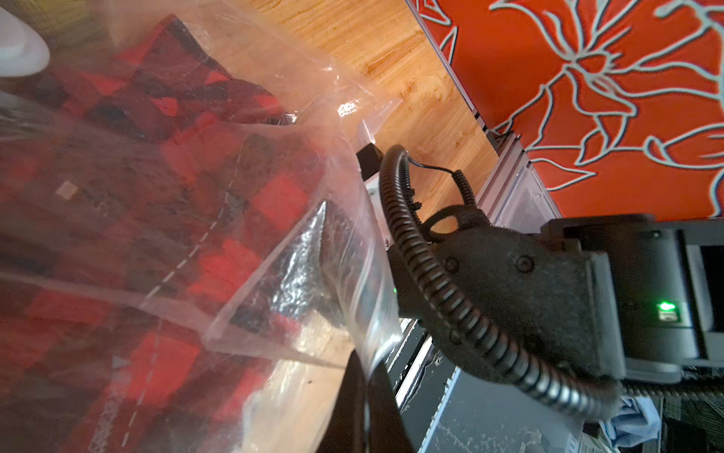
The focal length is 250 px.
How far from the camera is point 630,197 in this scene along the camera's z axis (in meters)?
0.484

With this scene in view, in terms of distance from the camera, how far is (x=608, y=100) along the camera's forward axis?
1.355ft

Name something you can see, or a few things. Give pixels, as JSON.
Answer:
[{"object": "shirt", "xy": [176, 196]}]

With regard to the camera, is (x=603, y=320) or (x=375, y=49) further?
(x=375, y=49)

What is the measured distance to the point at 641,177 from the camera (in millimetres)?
452

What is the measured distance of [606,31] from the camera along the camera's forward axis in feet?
1.195

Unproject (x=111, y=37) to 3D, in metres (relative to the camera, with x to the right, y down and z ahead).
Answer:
(-0.215, -0.144, 0.214)

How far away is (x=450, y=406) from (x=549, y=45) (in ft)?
1.793

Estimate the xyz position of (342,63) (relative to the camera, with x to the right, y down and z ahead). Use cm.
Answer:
(-3.1, -19.5, 33.9)

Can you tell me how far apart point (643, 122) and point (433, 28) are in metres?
0.383

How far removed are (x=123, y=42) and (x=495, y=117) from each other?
58.3 cm

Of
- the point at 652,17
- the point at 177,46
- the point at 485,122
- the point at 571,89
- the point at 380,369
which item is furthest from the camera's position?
the point at 485,122

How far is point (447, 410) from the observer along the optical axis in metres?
0.355

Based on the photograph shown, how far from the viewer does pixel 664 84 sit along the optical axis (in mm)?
363

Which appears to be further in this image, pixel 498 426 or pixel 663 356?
pixel 498 426

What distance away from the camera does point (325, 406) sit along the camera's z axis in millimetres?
271

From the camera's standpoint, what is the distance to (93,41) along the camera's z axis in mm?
209

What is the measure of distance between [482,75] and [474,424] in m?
0.569
